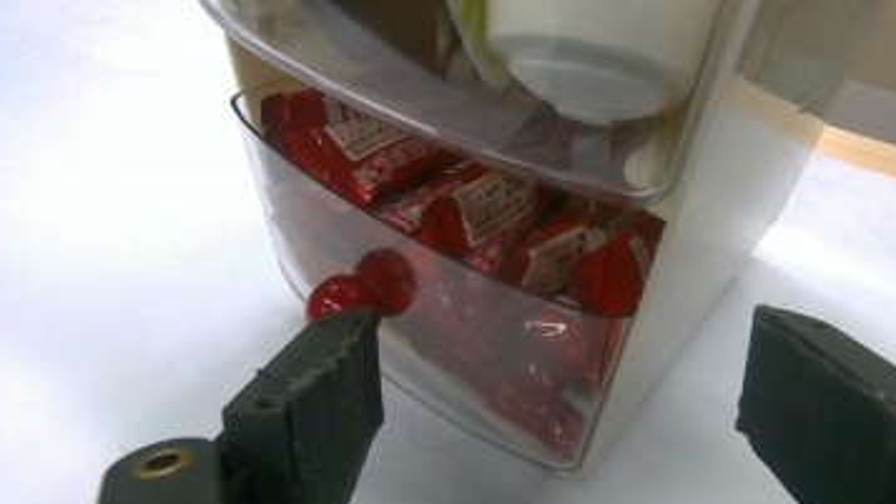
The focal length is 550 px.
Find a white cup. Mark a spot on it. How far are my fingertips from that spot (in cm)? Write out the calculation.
Where the fingertips would meet: pixel (554, 332), depth: about 11.2 cm
White cup: pixel (606, 56), depth: about 7.5 cm
Forward = object depth - fingertip depth = 7.5 - 11.2 = -3.7 cm
Right of the fingertips: about 0.4 cm
Down from the fingertips: about -4.0 cm
Total distance = sqrt(forward^2 + right^2 + down^2) = sqrt((-3.7)^2 + 0.4^2 + (-4.0)^2) = 5.5 cm
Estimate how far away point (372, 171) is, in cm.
15.1
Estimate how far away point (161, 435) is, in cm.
16.2
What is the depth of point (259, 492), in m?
0.07
